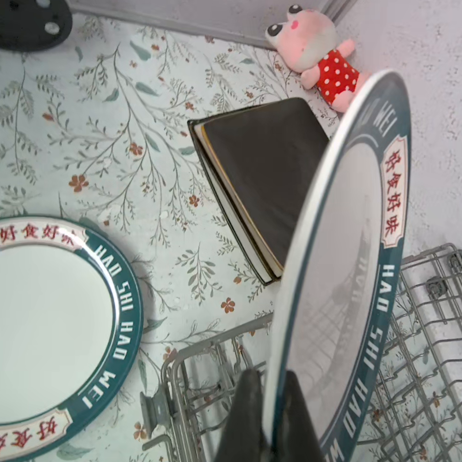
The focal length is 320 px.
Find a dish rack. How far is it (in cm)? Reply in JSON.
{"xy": [449, 437], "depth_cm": 46.3}
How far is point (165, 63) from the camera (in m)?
0.467
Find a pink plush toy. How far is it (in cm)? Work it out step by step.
Location: (306, 42)
Opposite edges: (300, 76), (337, 36)
Size in pixels = sqrt((337 - 300)^2 + (76 - 36)^2) = 54 px
Physical size ≈ 9.5 cm
Distance = focal length * physical size / size in pixels = 320 * 9.5 / 54 = 56.3 cm
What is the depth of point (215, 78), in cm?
50.5
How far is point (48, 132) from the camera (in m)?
0.350
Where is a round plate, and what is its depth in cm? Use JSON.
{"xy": [1, 334], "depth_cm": 26.4}
